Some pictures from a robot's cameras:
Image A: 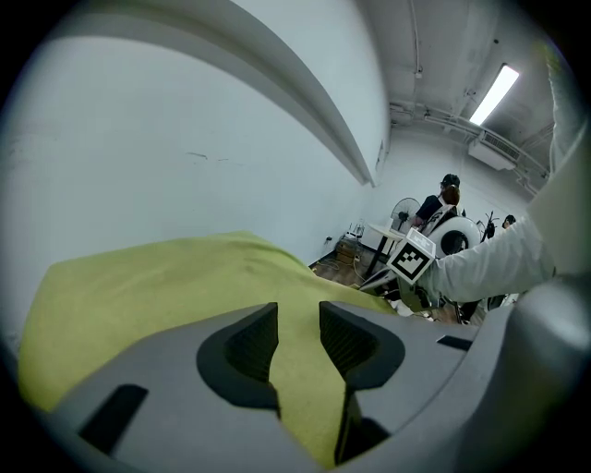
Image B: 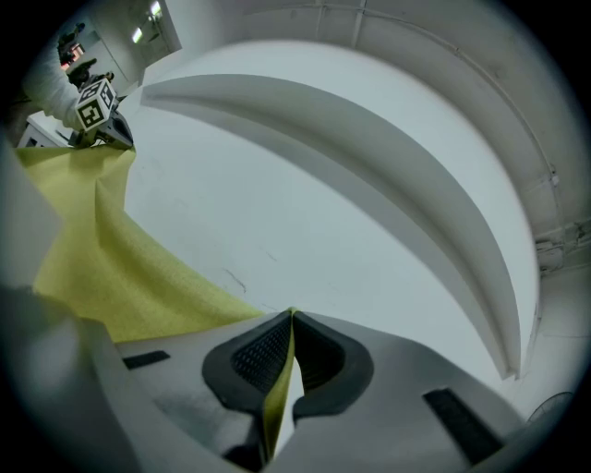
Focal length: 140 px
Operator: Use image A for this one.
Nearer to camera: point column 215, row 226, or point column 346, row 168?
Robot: point column 215, row 226
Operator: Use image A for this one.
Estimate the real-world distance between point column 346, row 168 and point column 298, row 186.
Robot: 0.911 meters
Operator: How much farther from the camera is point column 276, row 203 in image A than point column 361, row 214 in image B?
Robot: 0.475 meters
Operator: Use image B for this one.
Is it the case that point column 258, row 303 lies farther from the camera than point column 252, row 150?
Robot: nope
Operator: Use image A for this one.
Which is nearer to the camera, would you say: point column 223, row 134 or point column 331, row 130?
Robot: point column 223, row 134
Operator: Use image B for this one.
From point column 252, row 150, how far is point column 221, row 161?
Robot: 0.105 meters
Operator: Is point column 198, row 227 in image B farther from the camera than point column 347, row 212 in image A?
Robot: nope
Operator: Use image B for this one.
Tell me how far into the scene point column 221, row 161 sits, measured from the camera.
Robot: 0.372 meters
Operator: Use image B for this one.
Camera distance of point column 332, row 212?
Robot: 0.341 meters
